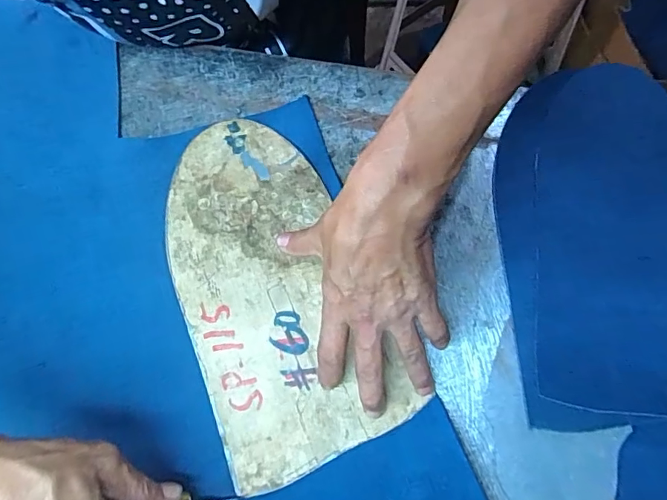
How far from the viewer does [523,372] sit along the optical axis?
14.18 inches

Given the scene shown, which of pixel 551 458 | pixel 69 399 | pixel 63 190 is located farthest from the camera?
pixel 63 190

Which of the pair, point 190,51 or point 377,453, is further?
point 190,51

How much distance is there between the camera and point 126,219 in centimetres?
40.4

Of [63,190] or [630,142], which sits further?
[63,190]

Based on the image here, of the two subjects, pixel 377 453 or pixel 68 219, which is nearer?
pixel 377 453

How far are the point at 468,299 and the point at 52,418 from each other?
0.328 meters

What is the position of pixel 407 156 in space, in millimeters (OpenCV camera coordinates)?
(43, -54, 264)

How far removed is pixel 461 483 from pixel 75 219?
0.370 metres

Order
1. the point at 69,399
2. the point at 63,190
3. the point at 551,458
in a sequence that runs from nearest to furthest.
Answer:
the point at 551,458 → the point at 69,399 → the point at 63,190

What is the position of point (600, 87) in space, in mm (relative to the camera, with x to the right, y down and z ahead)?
(232, -141, 386)

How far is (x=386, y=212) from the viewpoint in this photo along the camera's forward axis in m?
0.276

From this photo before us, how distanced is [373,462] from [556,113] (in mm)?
321

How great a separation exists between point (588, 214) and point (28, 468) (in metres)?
0.416

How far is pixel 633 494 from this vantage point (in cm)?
33.2

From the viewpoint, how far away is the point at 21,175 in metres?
0.429

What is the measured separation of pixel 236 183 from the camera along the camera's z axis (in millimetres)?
407

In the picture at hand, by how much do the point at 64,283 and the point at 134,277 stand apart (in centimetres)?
5.9

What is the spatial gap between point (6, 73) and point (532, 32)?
457 millimetres

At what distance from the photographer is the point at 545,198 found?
1.277 feet

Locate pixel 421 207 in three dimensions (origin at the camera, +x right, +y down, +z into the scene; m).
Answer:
(0.052, -0.026, 0.274)

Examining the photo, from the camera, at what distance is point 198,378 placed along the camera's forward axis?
38.0 centimetres

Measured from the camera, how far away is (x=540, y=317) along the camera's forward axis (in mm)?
370
